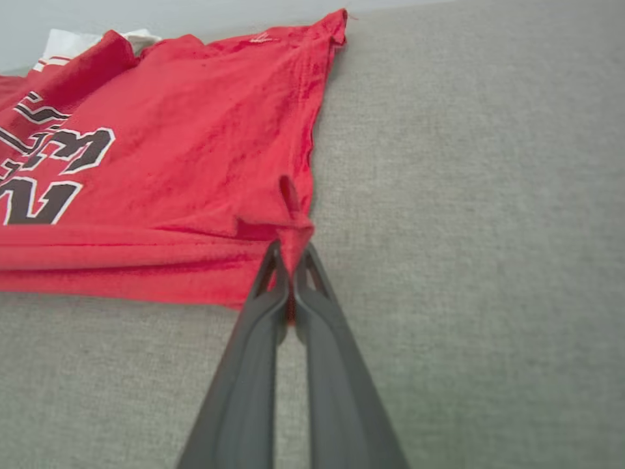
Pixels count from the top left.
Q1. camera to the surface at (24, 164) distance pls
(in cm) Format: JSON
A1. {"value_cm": 22}

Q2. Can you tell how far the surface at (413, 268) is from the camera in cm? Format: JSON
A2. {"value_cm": 15}

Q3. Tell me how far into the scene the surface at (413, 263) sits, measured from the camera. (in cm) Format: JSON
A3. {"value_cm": 15}

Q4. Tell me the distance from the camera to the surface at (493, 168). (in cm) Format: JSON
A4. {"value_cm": 17}

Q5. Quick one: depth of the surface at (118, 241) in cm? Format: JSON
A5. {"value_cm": 16}

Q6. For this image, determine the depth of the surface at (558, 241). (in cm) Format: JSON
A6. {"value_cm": 15}

